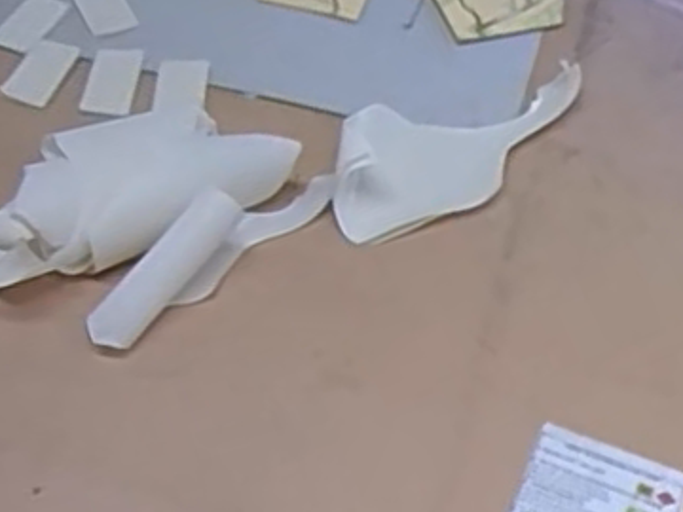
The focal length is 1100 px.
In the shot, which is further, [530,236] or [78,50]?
[78,50]

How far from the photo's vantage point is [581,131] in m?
0.671

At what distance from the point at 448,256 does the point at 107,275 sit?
7.34 inches

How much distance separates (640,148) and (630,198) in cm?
3.7

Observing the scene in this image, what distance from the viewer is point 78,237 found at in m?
0.565

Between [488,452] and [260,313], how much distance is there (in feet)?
0.459

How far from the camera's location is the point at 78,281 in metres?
0.583

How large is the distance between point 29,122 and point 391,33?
23.8 centimetres

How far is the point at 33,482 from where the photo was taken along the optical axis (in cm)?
51.2

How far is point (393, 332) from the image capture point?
0.572m

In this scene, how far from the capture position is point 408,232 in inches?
24.34

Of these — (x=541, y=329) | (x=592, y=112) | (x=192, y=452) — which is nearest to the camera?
(x=192, y=452)

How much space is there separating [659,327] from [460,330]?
0.105 metres

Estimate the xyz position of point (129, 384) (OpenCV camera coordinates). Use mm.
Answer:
(-108, 65, 552)

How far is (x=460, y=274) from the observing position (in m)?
0.599

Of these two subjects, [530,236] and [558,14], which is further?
[558,14]

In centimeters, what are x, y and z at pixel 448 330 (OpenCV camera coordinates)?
(5.6, 3.9, 57.4)

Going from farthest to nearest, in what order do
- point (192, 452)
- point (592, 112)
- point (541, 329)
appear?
1. point (592, 112)
2. point (541, 329)
3. point (192, 452)

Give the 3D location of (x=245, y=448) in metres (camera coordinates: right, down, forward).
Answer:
(-0.047, 0.094, 0.527)

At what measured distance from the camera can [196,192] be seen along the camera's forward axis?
58.7 centimetres

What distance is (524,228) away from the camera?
624 mm

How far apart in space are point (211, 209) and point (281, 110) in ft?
0.369

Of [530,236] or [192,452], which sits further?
[530,236]
